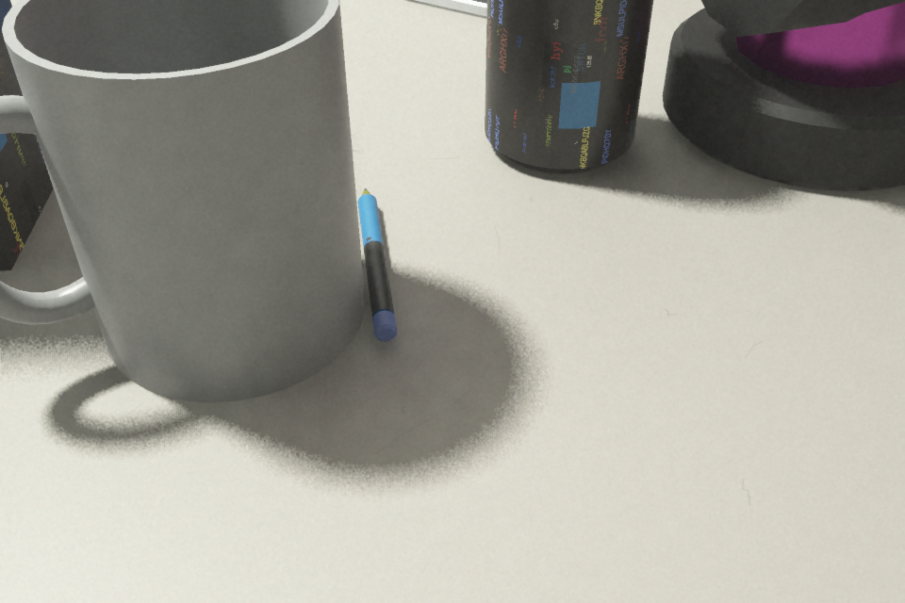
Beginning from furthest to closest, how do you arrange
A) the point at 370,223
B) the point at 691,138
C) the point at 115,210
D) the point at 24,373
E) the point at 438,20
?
the point at 438,20 > the point at 691,138 > the point at 370,223 > the point at 24,373 > the point at 115,210

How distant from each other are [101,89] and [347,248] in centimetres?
9.4

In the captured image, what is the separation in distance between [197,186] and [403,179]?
16.1cm

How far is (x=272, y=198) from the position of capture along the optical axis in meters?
0.255

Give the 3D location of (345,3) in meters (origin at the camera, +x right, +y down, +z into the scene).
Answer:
(-0.063, -0.176, 0.544)

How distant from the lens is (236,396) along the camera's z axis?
29.3cm

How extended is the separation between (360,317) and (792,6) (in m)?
0.197

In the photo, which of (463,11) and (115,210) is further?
(463,11)

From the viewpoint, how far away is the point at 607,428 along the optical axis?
11.20 inches

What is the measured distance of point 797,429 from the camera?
284 mm

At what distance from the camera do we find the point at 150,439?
0.924 ft

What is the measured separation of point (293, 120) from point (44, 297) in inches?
4.09

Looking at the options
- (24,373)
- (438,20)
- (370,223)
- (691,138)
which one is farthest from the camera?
(438,20)

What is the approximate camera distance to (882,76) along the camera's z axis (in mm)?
381

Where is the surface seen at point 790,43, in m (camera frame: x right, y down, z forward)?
(0.141, -0.107, 0.382)

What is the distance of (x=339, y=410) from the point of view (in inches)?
11.45

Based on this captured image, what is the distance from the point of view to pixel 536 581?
0.797 feet

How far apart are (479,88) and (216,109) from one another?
24.7 centimetres

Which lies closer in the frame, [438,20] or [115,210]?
[115,210]

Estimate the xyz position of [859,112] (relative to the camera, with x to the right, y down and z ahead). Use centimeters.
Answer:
(16.2, -7.5, 36.6)

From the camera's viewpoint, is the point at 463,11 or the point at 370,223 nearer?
the point at 370,223

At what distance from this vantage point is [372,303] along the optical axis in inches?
12.65
